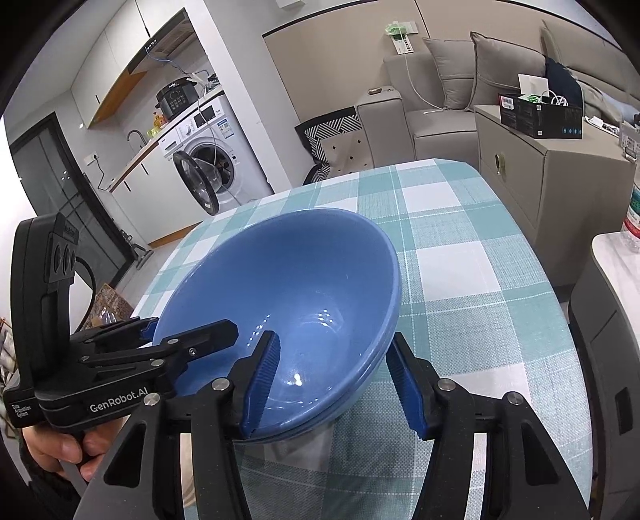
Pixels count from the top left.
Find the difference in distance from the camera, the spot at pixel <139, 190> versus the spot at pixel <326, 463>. 1.446 m
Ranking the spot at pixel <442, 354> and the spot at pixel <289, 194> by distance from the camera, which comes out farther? the spot at pixel <289, 194>
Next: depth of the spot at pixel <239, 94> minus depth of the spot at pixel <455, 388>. 0.885 m
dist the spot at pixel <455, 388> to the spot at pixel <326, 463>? 0.130 m
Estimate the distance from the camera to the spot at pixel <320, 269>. 0.196 m
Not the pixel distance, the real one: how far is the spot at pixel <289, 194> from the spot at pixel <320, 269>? 0.353 m
